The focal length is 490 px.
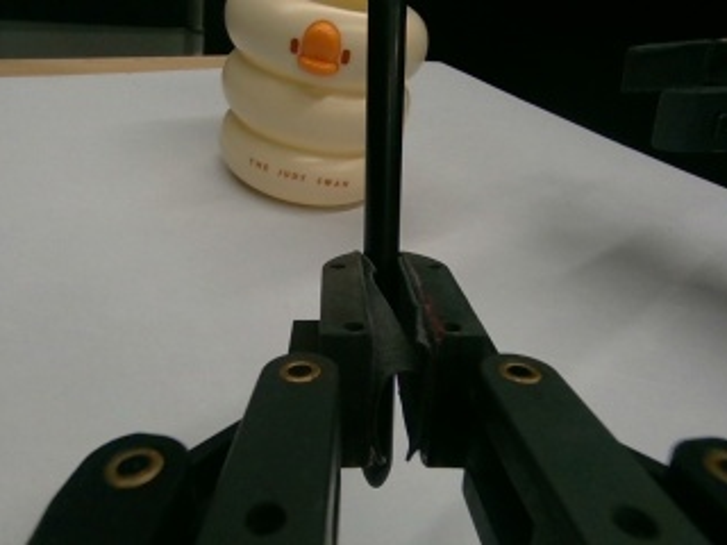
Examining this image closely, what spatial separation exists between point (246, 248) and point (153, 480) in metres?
0.184

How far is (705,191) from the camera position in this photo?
0.444 metres

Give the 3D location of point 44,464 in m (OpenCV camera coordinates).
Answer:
(-0.089, 0.054, 0.131)

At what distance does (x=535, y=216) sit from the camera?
33.1cm

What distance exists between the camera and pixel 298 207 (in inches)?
10.69

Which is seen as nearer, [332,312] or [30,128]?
[332,312]

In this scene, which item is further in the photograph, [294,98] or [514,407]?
[294,98]

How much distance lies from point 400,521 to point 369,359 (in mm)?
92

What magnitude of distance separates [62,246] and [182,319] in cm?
6.7

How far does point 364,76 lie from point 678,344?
203mm

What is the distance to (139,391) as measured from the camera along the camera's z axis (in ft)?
0.515

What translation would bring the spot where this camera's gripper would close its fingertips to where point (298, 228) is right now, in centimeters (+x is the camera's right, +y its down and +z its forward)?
(-3.6, -3.1, 14.1)

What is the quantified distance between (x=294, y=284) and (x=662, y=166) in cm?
42.1

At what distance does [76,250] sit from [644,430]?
0.243 meters

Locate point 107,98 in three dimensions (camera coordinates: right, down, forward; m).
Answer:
(-0.178, -0.121, 0.330)

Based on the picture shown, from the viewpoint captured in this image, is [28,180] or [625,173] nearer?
[28,180]

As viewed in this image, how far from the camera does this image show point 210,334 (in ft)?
0.603

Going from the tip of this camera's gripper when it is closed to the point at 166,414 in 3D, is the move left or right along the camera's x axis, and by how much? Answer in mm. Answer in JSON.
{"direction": "left", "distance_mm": 65}

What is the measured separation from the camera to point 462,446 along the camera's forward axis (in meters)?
0.081

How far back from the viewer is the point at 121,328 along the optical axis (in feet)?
0.577

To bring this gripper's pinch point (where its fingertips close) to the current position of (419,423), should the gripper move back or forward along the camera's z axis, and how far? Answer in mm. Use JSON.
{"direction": "back", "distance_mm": 33}

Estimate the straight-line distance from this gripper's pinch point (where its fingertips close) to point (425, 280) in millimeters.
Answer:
24

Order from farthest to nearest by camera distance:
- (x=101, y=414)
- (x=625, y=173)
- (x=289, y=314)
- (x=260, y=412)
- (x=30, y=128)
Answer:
(x=625, y=173), (x=30, y=128), (x=289, y=314), (x=101, y=414), (x=260, y=412)

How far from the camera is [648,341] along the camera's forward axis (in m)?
0.251

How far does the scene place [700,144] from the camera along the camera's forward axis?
0.201 m

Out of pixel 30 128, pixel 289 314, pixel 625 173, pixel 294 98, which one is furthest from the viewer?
pixel 625 173

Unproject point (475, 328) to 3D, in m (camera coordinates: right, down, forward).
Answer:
(0.018, 0.009, 0.079)
